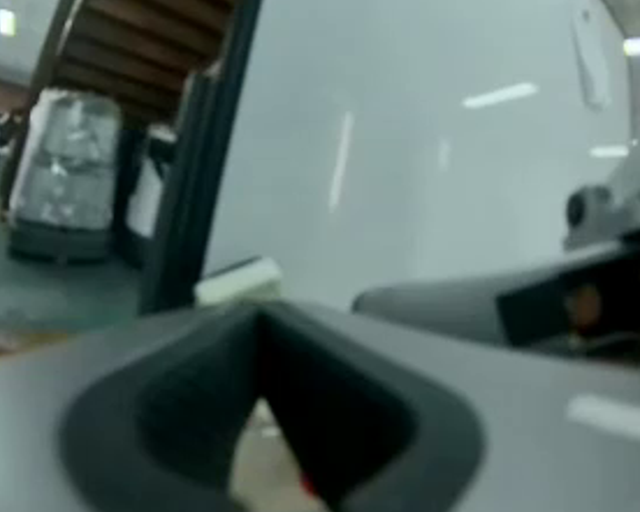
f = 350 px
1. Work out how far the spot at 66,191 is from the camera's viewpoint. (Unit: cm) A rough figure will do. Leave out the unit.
176
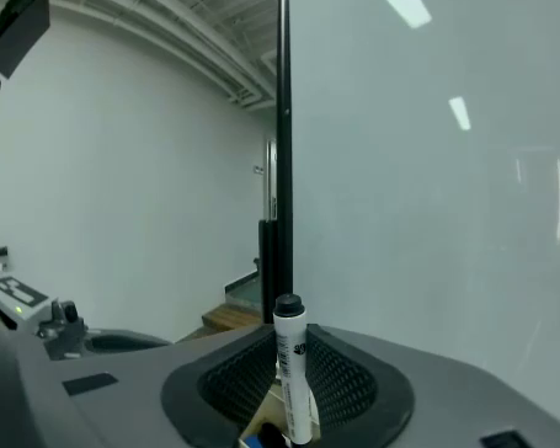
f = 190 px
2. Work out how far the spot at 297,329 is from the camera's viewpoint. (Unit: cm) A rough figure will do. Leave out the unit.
9
